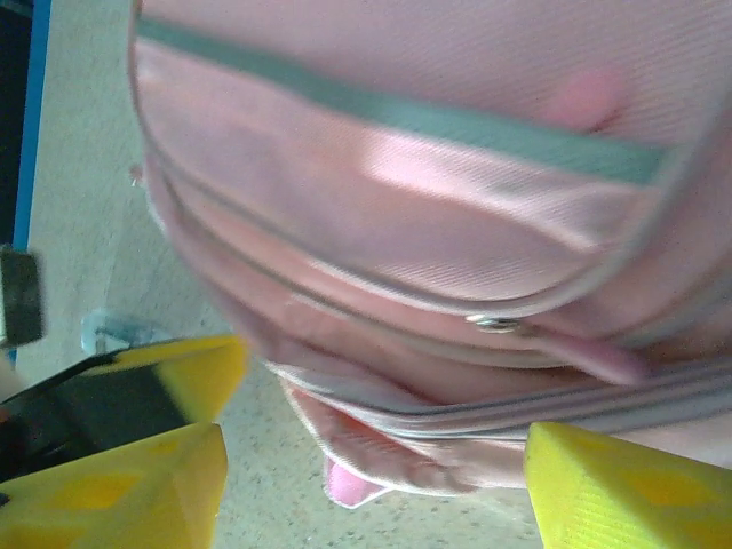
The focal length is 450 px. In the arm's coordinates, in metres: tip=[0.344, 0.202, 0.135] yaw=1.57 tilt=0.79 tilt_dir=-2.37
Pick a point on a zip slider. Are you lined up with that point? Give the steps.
Zip slider: at (613, 365)
Going straight down, the gripper lands at: (479, 399)
Offset right in the image ≈ 0.038 m
Offset up in the image ≈ 0.013 m
Image right, in the arm's axes = (cos(yaw), sin(yaw)) = (cos(1.57), sin(1.57)) = (0.001, 1.000)
Image up, in the arm's axes = (-sin(yaw), cos(yaw)) = (-1.000, 0.001)
Move = offset right × image right + offset up × image up = 0.038 × (0.001, 1.000) + 0.013 × (-1.000, 0.001) = (-0.013, 0.038) m
Goal = tip + move = (0.344, 0.202) + (-0.013, 0.038) = (0.331, 0.240) m
Length of the move = √((-0.013)² + 0.038²) = 0.040 m
Lined up (within 0.02 m)? 0.040 ≥ 0.02, so no
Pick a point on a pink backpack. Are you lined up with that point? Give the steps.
Pink backpack: at (453, 208)
Going straight down, the gripper lands at: (479, 399)
Offset right in the image ≈ 0.003 m
Offset up in the image ≈ 0.056 m
Image right, in the arm's axes = (cos(yaw), sin(yaw)) = (cos(1.57), sin(1.57)) = (0.001, 1.000)
Image up, in the arm's axes = (-sin(yaw), cos(yaw)) = (-1.000, 0.001)
Move = offset right × image right + offset up × image up = 0.003 × (0.001, 1.000) + 0.056 × (-1.000, 0.001) = (-0.056, 0.003) m
Goal = tip + move = (0.344, 0.202) + (-0.056, 0.003) = (0.288, 0.205) m
Length of the move = √((-0.056)² + 0.003²) = 0.056 m
Lined up (within 0.02 m)? 0.056 ≥ 0.02, so no
